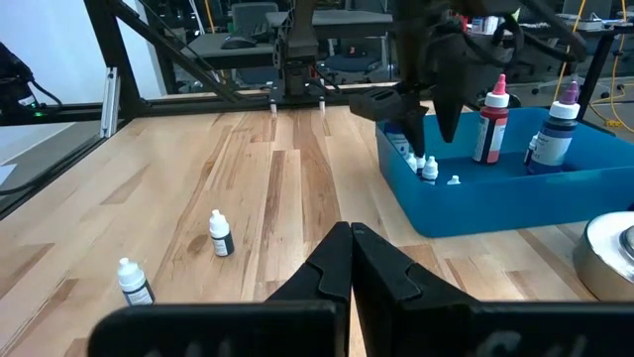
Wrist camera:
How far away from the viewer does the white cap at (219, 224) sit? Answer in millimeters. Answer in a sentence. It's 303mm away.
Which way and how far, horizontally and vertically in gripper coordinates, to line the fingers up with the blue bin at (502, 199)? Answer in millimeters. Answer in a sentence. Move the gripper 162mm right and 69mm down.
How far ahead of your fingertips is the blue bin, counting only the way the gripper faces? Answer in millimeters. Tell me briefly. Looks like 183mm.
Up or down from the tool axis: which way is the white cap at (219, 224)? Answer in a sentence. You'd move down.
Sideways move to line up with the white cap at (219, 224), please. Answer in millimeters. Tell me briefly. About 107mm left, I think.
